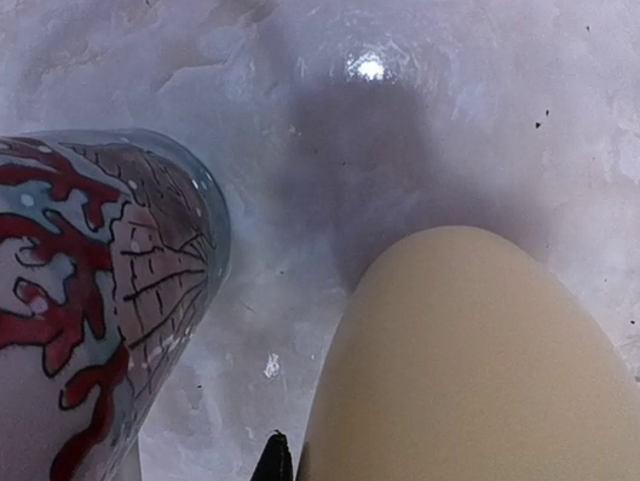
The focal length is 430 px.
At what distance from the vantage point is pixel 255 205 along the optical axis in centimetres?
14.0

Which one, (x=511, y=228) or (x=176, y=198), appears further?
(x=511, y=228)

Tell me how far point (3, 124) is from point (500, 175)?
0.633 ft

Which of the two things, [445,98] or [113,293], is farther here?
[445,98]

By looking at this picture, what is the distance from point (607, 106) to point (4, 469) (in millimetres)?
173

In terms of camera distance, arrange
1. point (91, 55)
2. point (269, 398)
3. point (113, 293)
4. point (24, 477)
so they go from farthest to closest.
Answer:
point (269, 398)
point (91, 55)
point (113, 293)
point (24, 477)

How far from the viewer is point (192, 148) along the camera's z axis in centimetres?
13.6

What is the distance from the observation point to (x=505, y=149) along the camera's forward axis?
0.412 ft

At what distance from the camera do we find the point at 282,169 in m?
0.14

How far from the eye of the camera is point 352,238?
0.459ft

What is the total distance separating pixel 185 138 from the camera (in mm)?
135

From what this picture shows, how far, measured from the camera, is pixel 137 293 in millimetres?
73

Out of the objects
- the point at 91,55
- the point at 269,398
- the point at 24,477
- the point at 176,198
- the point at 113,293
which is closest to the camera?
the point at 24,477

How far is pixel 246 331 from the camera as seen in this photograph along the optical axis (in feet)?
0.51

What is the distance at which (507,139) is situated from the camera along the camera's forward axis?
0.12 meters

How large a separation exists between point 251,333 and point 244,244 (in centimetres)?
3.5

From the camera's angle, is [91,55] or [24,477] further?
[91,55]

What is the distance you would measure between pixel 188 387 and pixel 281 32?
141 millimetres

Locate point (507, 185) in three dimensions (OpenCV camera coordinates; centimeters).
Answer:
(6.1, -1.7, 12.9)

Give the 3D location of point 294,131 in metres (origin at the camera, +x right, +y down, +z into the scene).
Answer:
(-0.008, -0.034, 0.131)

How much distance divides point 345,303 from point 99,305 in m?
0.10

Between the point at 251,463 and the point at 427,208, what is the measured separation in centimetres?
13.7

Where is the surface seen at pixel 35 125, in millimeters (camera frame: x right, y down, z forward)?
(-112, -46, 139)
